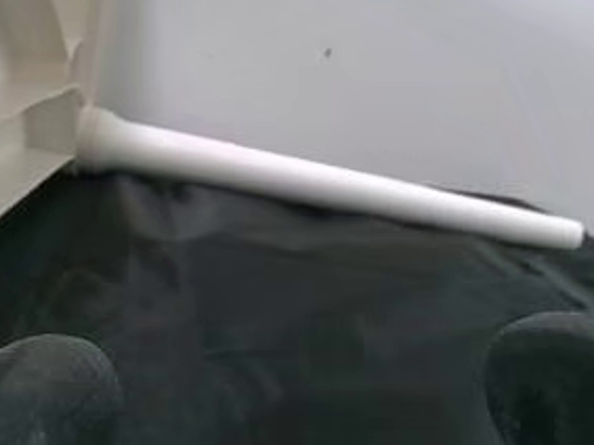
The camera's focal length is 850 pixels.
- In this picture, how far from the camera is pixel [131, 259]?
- 44.0 cm.
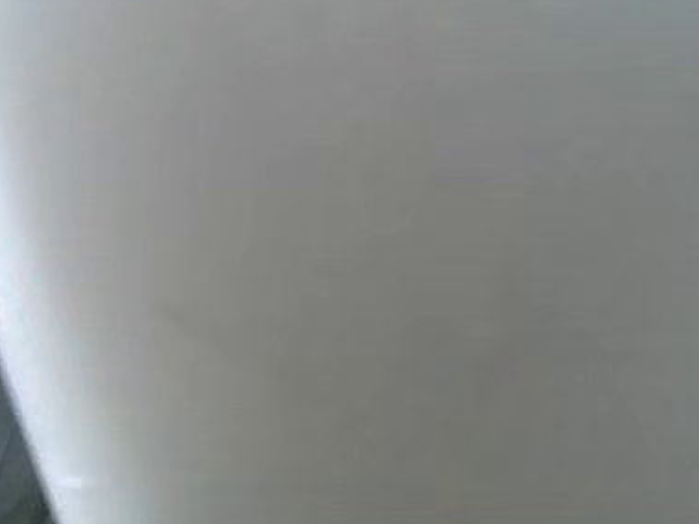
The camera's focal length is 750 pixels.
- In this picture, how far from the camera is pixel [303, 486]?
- 4.9 cm.
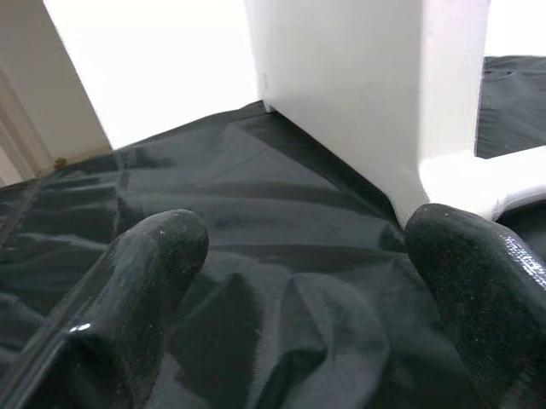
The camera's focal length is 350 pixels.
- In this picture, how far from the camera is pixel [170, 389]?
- 16.9 cm.
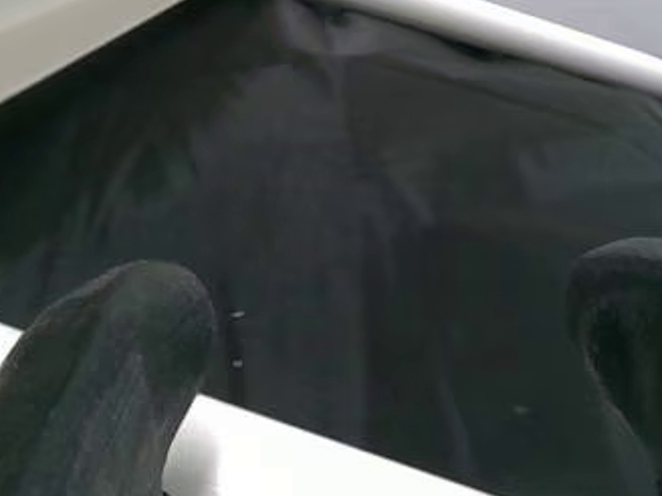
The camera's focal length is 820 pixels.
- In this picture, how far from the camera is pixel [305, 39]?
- 47.6 cm.
